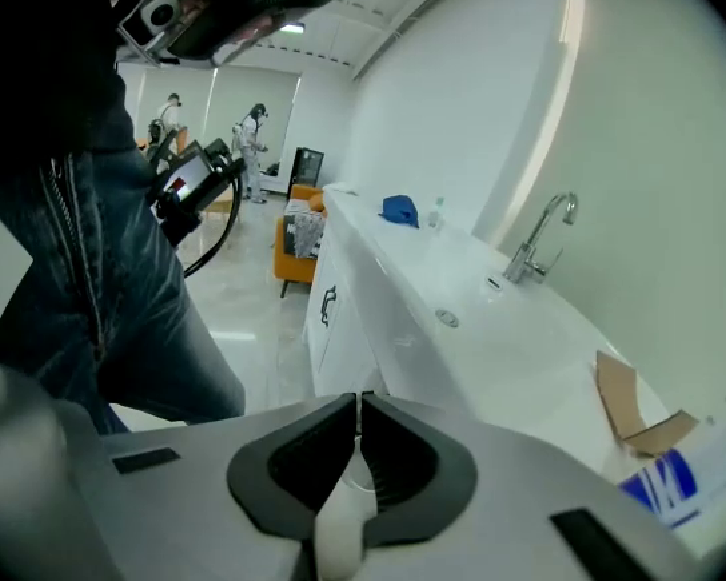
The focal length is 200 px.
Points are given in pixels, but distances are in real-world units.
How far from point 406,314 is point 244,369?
966 mm

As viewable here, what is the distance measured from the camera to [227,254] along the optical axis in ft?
4.986

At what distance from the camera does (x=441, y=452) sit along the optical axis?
51 millimetres

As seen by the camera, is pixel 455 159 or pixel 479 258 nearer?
pixel 479 258

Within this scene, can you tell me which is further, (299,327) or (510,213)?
(299,327)

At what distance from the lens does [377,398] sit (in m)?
0.095

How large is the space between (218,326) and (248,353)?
261 mm

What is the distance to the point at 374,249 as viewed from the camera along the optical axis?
0.275 metres

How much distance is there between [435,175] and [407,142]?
1.663 ft

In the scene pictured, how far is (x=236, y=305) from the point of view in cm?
113.4

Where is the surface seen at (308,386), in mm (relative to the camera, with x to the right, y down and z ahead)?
(-260, 465, 887)

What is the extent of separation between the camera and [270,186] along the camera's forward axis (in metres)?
3.536

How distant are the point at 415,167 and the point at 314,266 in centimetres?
86.9

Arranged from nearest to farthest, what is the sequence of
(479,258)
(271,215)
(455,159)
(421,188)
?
(479,258)
(455,159)
(421,188)
(271,215)

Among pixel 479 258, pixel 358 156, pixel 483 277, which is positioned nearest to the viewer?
pixel 483 277

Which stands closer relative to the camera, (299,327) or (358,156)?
(299,327)

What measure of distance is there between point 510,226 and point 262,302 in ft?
4.632

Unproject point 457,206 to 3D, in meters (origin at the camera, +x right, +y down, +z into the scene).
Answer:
(0.392, -0.351, 0.752)

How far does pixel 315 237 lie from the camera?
3.695ft

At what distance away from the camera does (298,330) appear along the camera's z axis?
1.140m

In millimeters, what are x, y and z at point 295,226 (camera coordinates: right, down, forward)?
(-380, -364, 1064)

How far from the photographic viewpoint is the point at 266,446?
50 mm

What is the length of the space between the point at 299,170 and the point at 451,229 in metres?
3.580
